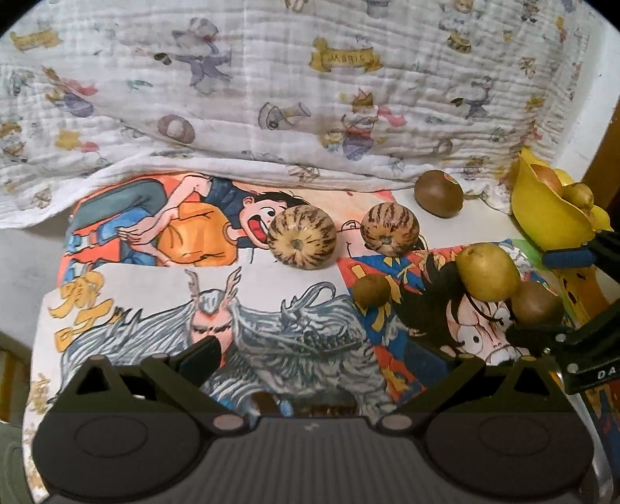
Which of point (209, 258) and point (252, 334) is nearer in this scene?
point (252, 334)

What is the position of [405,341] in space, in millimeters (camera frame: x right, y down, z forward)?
(72, 56, 208)

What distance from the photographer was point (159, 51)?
161mm

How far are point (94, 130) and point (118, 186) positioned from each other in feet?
0.24

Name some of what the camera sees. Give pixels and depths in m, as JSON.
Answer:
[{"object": "cartoon mat", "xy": [163, 295], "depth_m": 0.190}, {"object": "kiwi", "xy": [537, 302], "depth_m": 0.214}, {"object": "white printed cloth", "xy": [271, 97], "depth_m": 0.216}, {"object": "yellow bowl", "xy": [543, 209], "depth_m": 0.291}, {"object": "yellow-green pear", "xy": [487, 271], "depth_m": 0.219}, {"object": "small brown fruit", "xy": [372, 292], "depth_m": 0.212}]

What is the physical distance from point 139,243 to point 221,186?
0.10 m

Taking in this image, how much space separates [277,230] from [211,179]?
0.11 meters

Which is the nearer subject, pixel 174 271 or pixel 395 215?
pixel 174 271

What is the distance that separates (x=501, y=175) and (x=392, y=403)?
42.1 cm

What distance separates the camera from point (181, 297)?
194 millimetres

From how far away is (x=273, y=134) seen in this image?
0.25 metres

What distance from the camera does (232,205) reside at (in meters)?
0.26

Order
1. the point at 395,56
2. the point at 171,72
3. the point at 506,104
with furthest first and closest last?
the point at 506,104 → the point at 395,56 → the point at 171,72

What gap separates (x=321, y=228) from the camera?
208 mm

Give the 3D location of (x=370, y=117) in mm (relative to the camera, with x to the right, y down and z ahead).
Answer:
(58, -152, 255)

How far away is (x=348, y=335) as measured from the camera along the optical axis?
0.665ft

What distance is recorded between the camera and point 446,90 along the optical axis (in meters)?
0.25

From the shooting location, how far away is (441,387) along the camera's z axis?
0.243 feet
